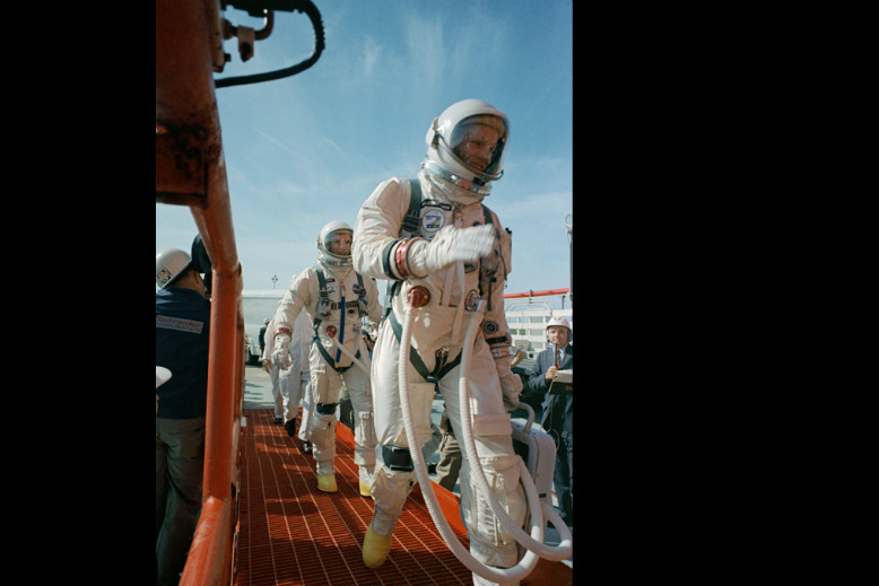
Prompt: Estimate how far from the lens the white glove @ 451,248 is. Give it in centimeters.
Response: Somewhere near 157.8 centimeters.

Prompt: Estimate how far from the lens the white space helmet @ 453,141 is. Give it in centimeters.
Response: Somewhere near 197.5 centimeters.

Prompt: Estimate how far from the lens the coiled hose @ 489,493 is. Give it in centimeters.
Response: Somewhere near 167.0 centimeters.

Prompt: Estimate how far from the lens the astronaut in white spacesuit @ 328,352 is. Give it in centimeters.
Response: Somewhere near 333.5 centimeters.

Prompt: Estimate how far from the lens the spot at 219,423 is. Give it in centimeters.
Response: Somewhere near 152.2 centimeters.

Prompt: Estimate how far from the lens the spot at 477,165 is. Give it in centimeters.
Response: Somewhere near 200.5 centimeters.

